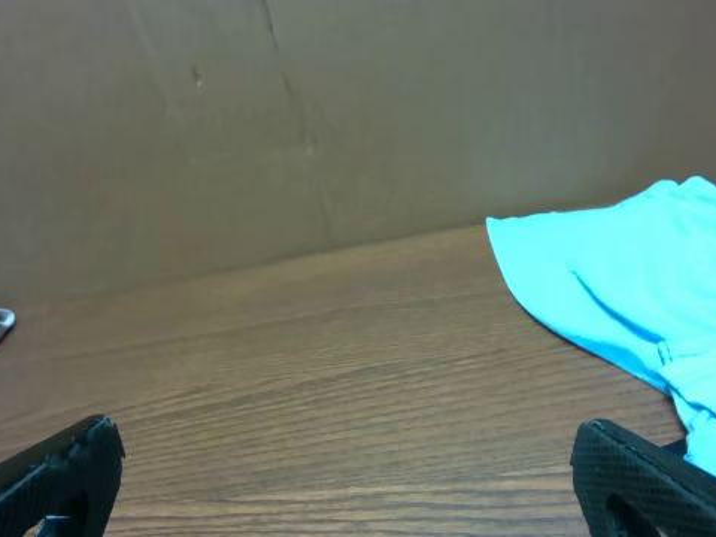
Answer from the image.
Operator: I'm checking: the cardboard wall near x=248, y=120 further than 100 centimetres from the camera? Return a boolean.
Robot: False
Operator: Is the spot at pixel x=205, y=249 nearer to the camera than the spot at pixel x=698, y=454, or the other way round? Reply in plain English.
Robot: Pretty sure it's the spot at pixel x=698, y=454.
Operator: Seen from the camera, which is farther off, the spot at pixel x=585, y=504 or the spot at pixel x=330, y=287? Reply in plain English.
Robot: I think the spot at pixel x=330, y=287.
Operator: Can you tell if the spot at pixel x=581, y=245 is closer to the camera than the spot at pixel x=100, y=276? Return a boolean.
Robot: True
Operator: What's the camera depth reading for the spot at pixel x=275, y=445? Reply in plain English.
Robot: Roughly 35.4 centimetres.
